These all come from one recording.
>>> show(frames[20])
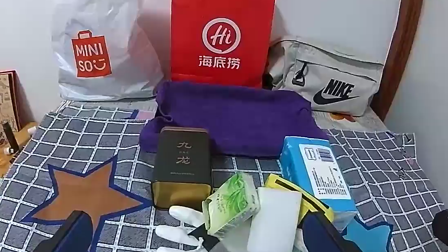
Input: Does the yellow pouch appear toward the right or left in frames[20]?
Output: right
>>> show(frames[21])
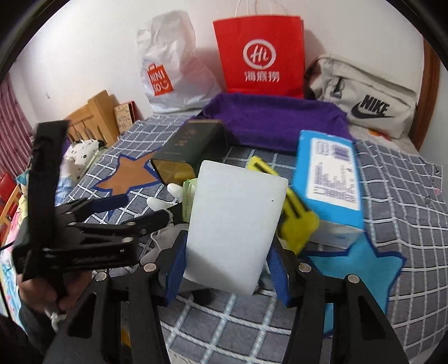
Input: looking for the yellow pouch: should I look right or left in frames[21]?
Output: right
